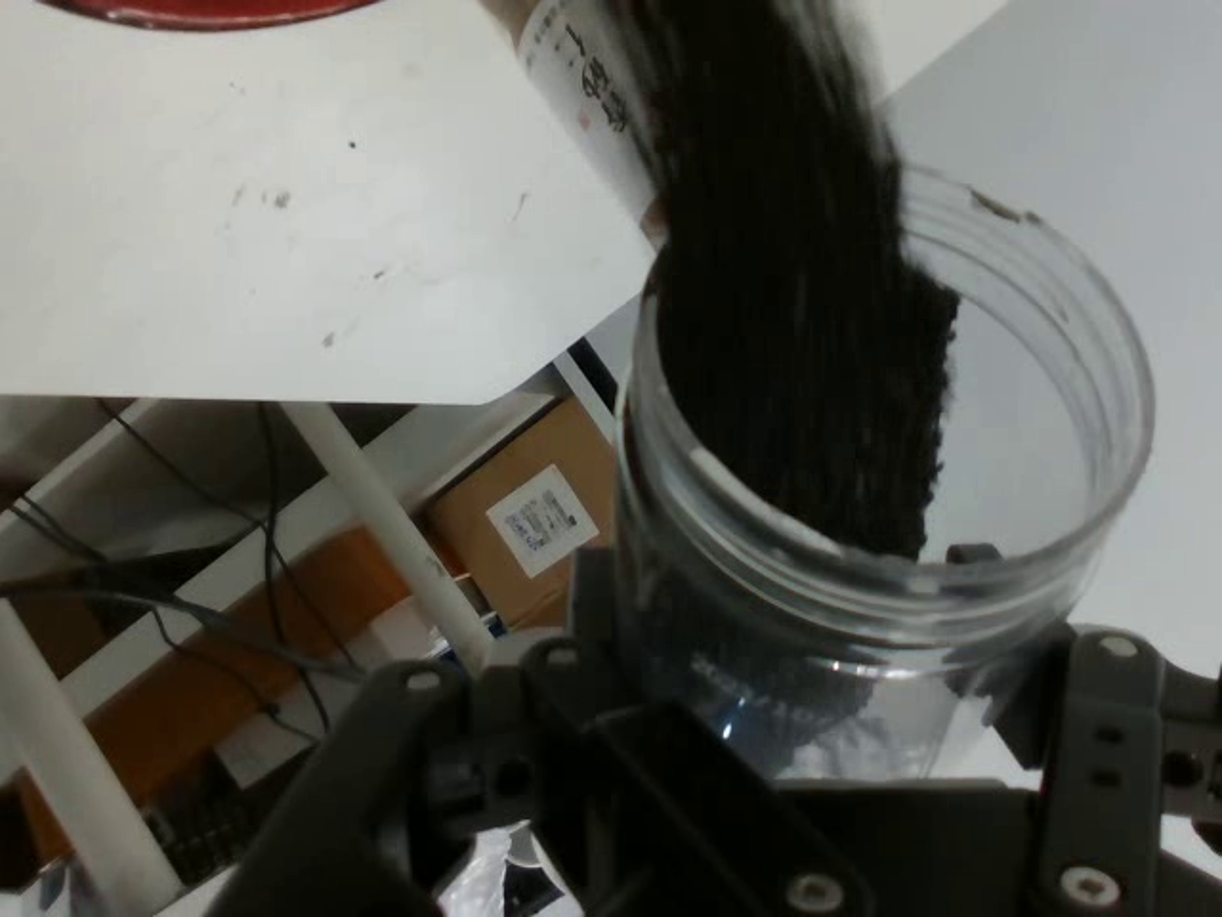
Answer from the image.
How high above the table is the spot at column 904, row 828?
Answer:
206 millimetres.
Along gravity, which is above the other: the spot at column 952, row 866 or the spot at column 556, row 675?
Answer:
The spot at column 952, row 866.
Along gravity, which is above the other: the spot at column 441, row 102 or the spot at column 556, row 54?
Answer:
The spot at column 556, row 54.
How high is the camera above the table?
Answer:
176 millimetres.
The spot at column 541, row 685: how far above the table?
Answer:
175 millimetres.
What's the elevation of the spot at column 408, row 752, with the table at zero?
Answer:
173 millimetres.
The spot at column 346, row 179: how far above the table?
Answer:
0 millimetres.
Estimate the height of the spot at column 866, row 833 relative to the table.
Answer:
204 millimetres.
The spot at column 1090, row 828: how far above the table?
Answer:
213 millimetres.
